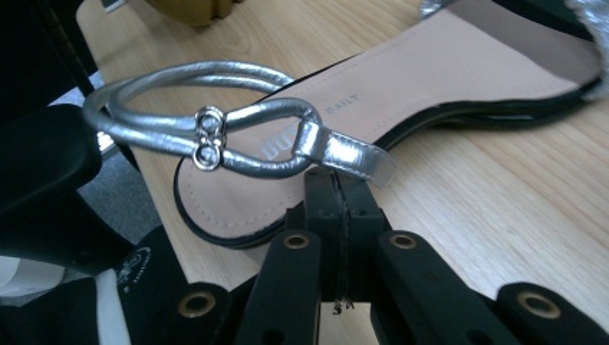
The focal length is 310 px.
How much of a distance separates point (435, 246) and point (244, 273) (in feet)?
0.290

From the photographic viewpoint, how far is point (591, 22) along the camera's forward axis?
0.155 meters

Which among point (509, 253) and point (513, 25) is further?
point (513, 25)

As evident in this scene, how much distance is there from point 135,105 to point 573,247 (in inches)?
9.97

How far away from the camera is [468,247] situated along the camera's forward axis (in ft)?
0.436

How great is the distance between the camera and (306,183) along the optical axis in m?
0.099

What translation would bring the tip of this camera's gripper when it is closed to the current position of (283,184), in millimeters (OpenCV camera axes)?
(-18, -3, 34)

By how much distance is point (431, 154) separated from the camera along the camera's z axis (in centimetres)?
15.3

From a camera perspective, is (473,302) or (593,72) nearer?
(473,302)

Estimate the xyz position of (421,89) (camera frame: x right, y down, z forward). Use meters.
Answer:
(0.059, -0.042, 0.155)

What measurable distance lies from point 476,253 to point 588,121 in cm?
8.4

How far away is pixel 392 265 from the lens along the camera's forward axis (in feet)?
0.211

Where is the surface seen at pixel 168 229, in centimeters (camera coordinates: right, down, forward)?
(-7.3, 3.0, 16.8)

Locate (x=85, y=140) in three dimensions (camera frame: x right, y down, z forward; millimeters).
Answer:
(-170, -26, 241)

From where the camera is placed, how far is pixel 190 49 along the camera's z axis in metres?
0.224

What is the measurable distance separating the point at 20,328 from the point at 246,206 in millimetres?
227

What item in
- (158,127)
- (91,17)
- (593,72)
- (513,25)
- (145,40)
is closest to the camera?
(158,127)

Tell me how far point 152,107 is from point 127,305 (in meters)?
0.152

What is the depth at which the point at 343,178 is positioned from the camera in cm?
10.1

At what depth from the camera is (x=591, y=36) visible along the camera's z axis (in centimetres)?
15.7

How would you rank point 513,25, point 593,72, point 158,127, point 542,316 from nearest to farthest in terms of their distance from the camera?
1. point 542,316
2. point 158,127
3. point 593,72
4. point 513,25

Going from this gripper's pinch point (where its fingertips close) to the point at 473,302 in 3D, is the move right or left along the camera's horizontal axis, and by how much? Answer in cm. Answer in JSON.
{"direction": "right", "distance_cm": 2.0}

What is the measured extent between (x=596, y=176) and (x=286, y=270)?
0.491ft

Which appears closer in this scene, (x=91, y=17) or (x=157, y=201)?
(x=157, y=201)

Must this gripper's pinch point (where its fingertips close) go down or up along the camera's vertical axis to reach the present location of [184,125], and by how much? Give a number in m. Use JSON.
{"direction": "up", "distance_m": 0.021}

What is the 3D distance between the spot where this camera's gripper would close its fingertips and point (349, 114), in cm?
5.7

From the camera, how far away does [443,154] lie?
0.152 metres
